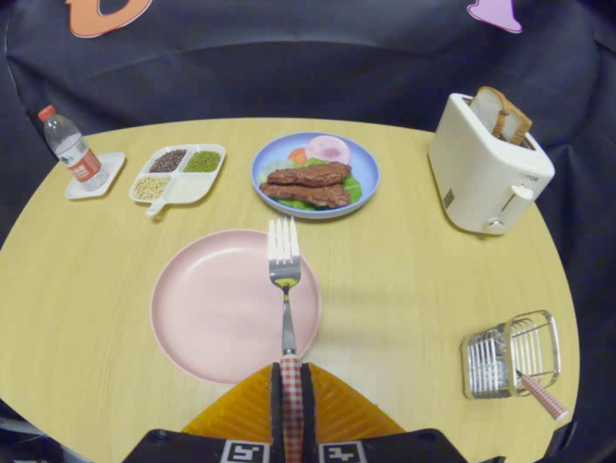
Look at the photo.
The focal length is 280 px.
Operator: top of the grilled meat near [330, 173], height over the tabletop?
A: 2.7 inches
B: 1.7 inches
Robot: B: 1.7 inches
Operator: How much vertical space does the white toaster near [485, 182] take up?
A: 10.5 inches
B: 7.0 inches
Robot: B: 7.0 inches
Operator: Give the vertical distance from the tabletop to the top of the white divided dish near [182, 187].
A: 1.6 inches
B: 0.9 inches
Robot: B: 0.9 inches
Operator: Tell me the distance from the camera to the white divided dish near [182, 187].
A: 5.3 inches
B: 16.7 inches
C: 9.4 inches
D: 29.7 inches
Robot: B: 16.7 inches
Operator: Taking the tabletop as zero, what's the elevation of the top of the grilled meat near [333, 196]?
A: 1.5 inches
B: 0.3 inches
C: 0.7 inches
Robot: A: 1.5 inches
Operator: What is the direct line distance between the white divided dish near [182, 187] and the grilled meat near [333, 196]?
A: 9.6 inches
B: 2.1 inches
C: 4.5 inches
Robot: A: 9.6 inches
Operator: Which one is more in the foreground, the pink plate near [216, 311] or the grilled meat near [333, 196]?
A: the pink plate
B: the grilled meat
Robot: A: the pink plate
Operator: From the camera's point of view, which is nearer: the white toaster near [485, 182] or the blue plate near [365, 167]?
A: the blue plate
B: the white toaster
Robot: B: the white toaster
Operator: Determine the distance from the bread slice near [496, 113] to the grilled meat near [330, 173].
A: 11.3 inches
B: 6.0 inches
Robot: A: 11.3 inches
